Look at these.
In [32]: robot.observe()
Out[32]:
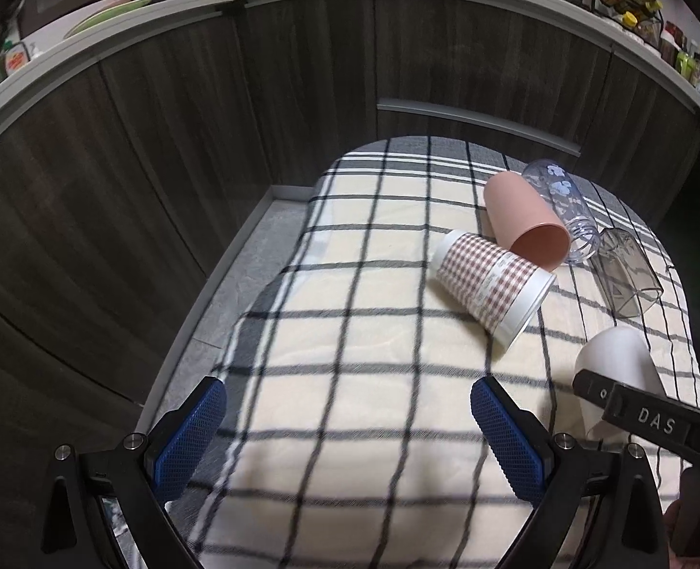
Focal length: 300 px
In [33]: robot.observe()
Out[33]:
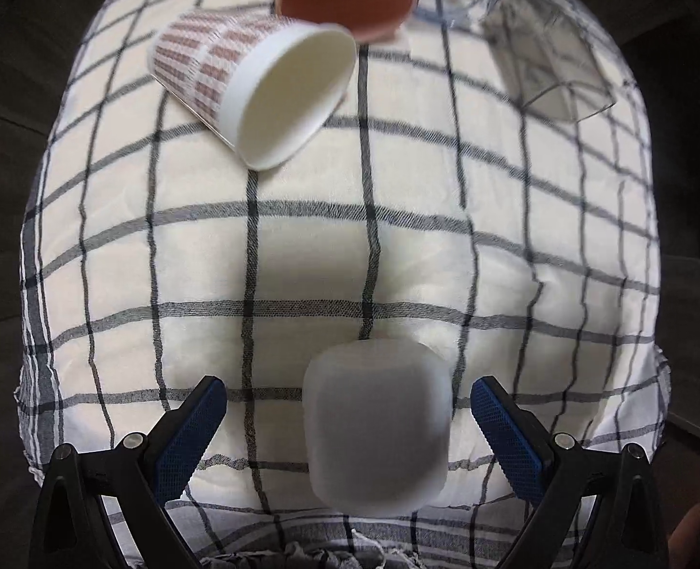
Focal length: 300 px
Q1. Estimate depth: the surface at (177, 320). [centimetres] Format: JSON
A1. {"result_cm": 14.6}

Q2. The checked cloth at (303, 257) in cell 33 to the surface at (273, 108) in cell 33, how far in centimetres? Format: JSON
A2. {"result_cm": 7.6}

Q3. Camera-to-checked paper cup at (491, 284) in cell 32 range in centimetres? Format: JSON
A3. {"result_cm": 20.1}

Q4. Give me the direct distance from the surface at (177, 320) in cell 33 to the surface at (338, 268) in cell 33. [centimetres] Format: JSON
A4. {"result_cm": 9.5}

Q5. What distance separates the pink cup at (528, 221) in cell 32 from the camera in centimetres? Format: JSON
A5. {"result_cm": 22.6}

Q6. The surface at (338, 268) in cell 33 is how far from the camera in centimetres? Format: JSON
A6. {"result_cm": 15.3}

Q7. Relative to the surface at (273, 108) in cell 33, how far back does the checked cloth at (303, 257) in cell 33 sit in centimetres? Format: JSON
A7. {"result_cm": 4.0}

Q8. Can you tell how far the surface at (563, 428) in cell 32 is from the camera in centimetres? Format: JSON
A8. {"result_cm": 17.7}

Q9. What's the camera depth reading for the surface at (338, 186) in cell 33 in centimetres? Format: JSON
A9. {"result_cm": 15.0}

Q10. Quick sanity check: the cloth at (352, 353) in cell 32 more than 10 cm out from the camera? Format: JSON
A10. {"result": true}

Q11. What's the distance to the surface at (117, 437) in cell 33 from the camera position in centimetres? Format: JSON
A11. {"result_cm": 14.5}

